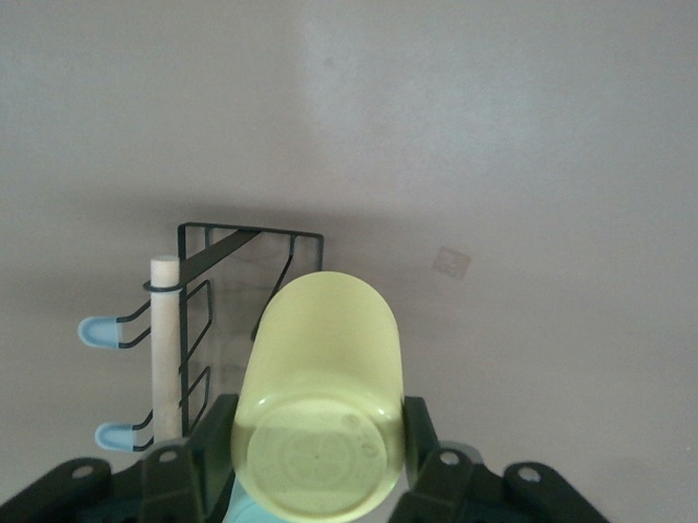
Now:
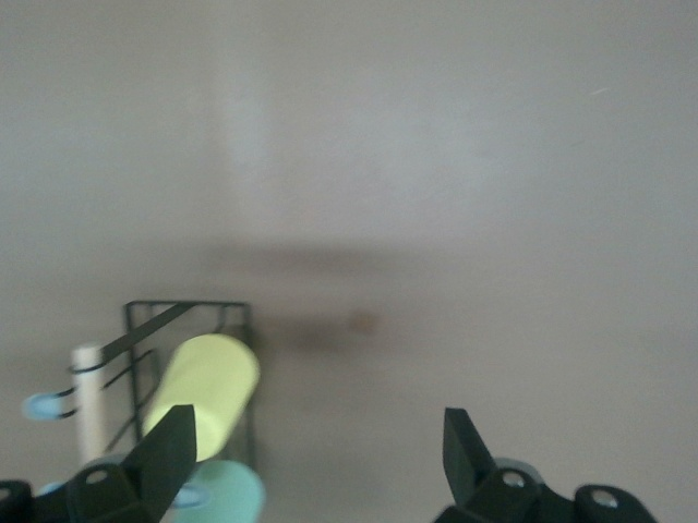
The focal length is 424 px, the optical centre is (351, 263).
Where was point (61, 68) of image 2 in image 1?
out of view
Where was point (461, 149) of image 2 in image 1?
[599, 58]
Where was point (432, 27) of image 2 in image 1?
out of view
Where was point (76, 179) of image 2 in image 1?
[124, 71]
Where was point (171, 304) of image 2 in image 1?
[232, 230]
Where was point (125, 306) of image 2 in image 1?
[178, 228]
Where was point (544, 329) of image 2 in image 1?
[665, 285]
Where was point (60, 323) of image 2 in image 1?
[102, 244]
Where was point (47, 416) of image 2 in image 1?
[105, 345]
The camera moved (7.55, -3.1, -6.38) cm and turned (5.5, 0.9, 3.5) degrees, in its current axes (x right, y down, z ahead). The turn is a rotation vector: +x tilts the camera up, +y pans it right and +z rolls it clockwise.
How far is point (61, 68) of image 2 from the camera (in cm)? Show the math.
Match in image 1: out of view, so can't triangulate
Depth ≈ 41.8 cm
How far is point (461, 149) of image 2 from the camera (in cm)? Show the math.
Match in image 1: (599, 58)
Lens distortion: small
Without the rotation = (599, 58) rotated by (-5.5, -0.9, -3.5) degrees = (569, 94)
Shift in x = 569 - 461 = 108 px
Pixels from centre = 569 - 351 = 218 px
Depth = (focal length × move right - pixels from centre × move ahead) / shift = (424 × 7.55 - 218 × (-6.38)) / 108 = (3201.2 - (-1390.84)) / 108 = 4592.04 / 108 = 42.5 cm
